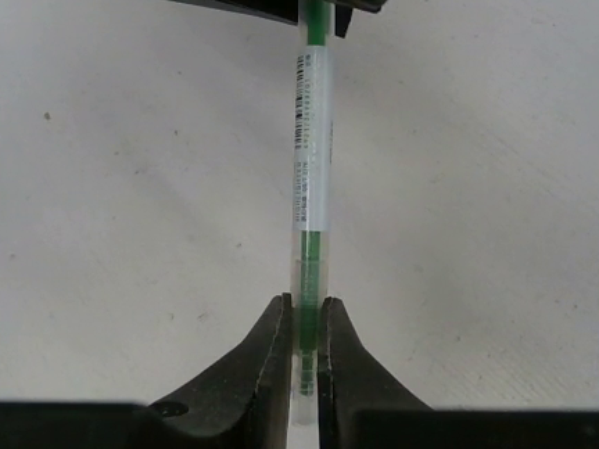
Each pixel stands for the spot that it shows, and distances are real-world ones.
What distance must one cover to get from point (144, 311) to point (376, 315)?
0.441ft

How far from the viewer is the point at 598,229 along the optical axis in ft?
0.870

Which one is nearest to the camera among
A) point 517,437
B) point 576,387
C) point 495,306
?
point 517,437

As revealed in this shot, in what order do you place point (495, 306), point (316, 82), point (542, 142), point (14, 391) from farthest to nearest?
1. point (14, 391)
2. point (542, 142)
3. point (495, 306)
4. point (316, 82)

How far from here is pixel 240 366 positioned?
0.310 ft

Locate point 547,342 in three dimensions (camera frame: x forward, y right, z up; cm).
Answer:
(25.2, 11.9, -5.7)

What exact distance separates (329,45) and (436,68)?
0.645 ft

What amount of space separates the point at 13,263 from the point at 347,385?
0.331 m

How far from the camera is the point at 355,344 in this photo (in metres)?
0.106

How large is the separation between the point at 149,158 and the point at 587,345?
0.277m

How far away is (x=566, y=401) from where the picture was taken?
0.240 m

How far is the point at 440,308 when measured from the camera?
27.2 centimetres

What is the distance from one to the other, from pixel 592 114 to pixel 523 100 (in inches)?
1.48

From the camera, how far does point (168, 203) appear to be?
1.119ft

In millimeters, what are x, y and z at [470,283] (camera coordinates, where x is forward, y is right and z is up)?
(273, 88, -30)

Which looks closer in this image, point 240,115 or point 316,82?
point 316,82

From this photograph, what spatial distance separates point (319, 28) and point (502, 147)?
0.595 feet

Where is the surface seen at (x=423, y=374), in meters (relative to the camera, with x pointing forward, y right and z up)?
(0.262, 0.061, -0.074)

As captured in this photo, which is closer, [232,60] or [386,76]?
[386,76]

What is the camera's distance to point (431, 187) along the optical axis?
298 mm

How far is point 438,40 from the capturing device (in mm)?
334

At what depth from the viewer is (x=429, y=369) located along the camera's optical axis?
0.859 ft

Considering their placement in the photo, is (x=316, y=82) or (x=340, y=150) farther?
(x=340, y=150)
